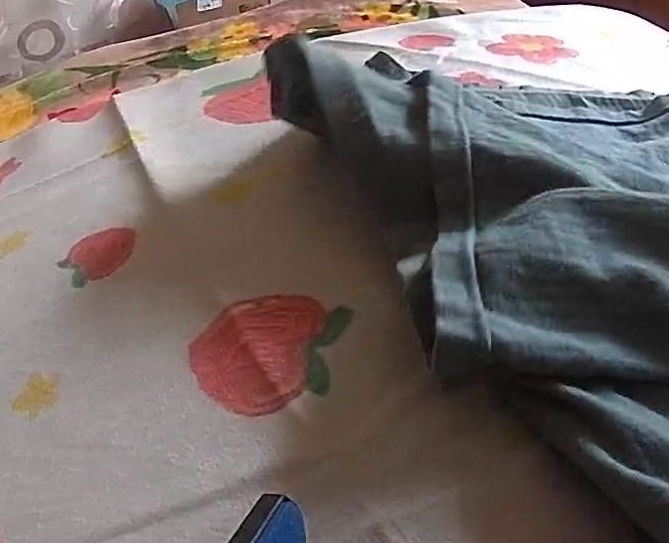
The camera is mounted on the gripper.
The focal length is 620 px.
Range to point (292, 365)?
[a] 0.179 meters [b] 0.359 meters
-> a
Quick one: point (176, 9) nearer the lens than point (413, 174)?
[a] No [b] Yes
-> a
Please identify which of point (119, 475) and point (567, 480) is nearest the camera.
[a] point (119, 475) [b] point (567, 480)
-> b
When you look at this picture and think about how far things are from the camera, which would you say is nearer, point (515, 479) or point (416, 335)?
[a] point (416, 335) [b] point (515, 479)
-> b
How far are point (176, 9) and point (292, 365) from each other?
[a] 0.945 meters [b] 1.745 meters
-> b
